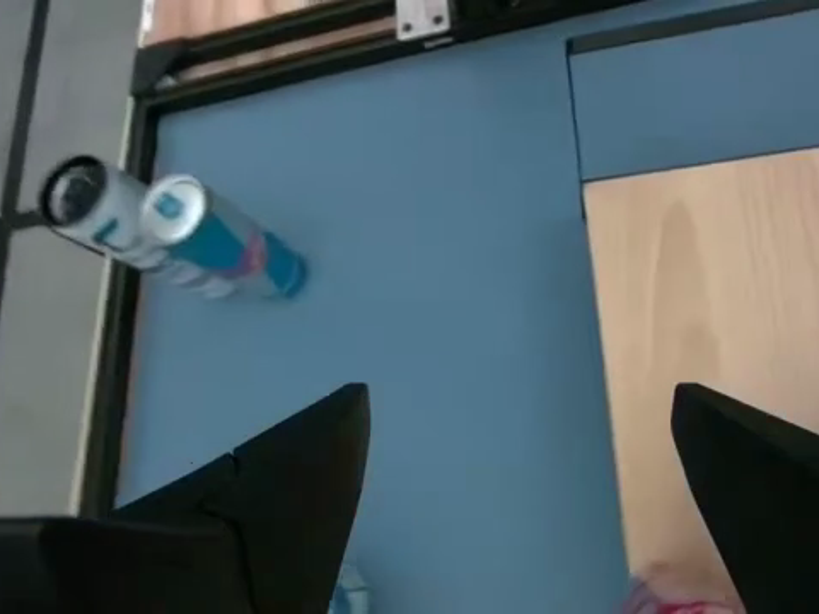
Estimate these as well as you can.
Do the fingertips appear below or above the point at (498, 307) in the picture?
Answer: below
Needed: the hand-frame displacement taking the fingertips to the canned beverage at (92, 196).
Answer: left 269 millimetres, up 1 millimetre, forward 280 millimetres
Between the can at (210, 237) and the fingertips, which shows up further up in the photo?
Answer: the can at (210, 237)
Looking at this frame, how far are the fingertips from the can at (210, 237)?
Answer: ~343 millimetres
